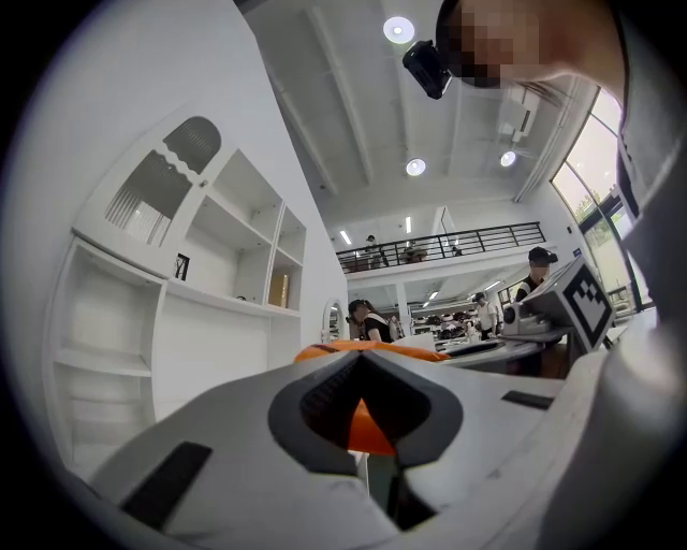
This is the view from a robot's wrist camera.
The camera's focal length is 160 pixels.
What depth would a depth sensor at the camera report for the spot at (294,216)? approx. 966 mm
The spot at (258,207) is how far from the camera? approx. 862 mm
How far does the camera sit from the spot at (202,234)? approx. 584 mm
Which lies at a shorter distance from the camera: the spot at (284,207) or the spot at (212,249)? the spot at (212,249)
At what distance from the camera does the spot at (263,370) appear? approx. 831 mm
How much distance lies between the spot at (263,370) and the spot at (258,207), point to point? approx. 985 mm
